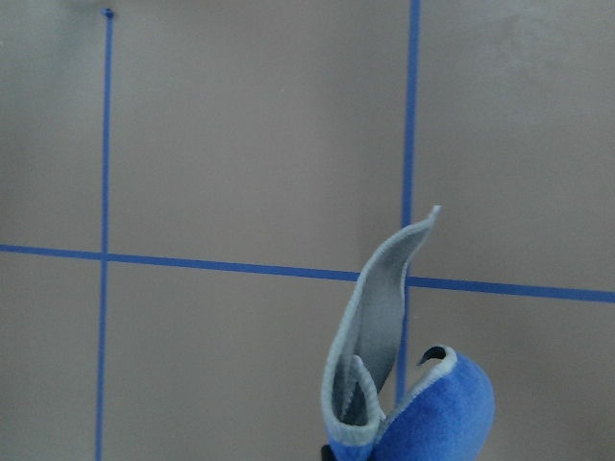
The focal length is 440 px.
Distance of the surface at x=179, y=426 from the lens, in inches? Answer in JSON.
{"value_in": 21.6}
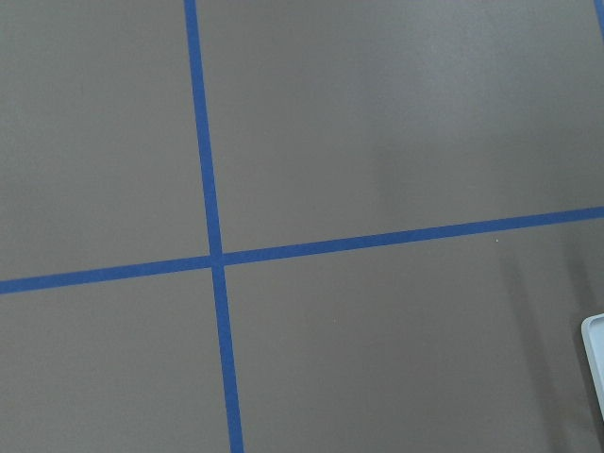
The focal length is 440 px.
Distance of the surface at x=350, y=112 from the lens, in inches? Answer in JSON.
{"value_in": 15.4}
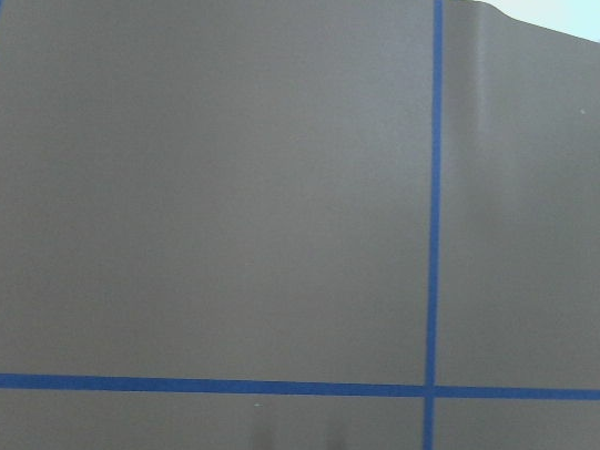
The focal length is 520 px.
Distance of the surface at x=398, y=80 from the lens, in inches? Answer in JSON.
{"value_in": 20.2}
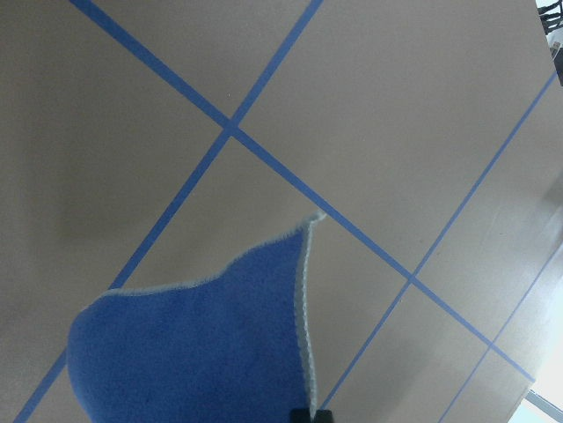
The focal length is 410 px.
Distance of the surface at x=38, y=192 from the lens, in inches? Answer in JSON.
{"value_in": 12.5}
